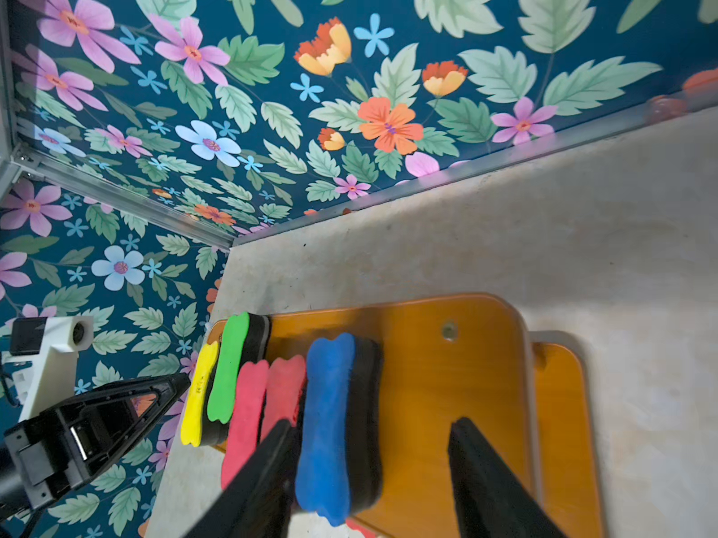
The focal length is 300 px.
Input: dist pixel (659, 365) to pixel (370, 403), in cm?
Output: Straight line: 19.1 centimetres.
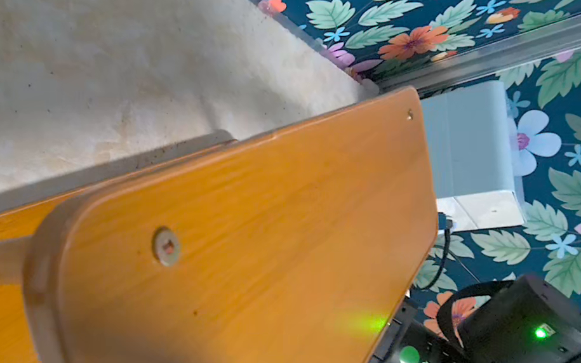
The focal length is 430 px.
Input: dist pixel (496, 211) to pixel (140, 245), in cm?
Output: Straight line: 64.5 centimetres.
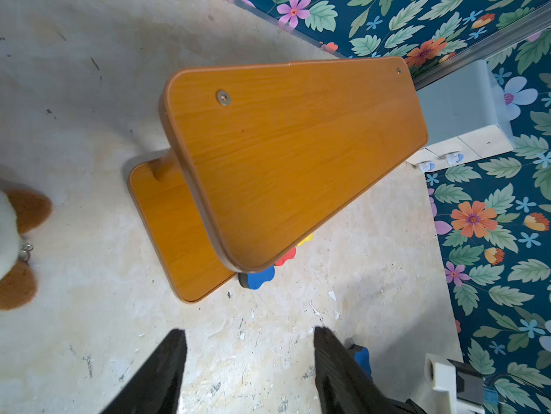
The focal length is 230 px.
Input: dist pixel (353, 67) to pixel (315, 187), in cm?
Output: Straight line: 12.0 centimetres.
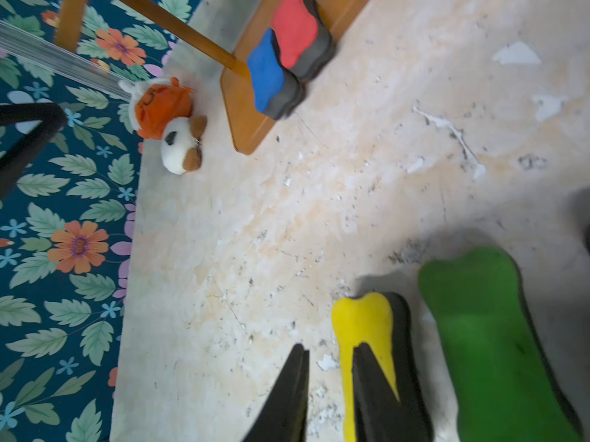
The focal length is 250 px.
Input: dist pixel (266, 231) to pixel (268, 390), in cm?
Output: Straight line: 11.7 centimetres.
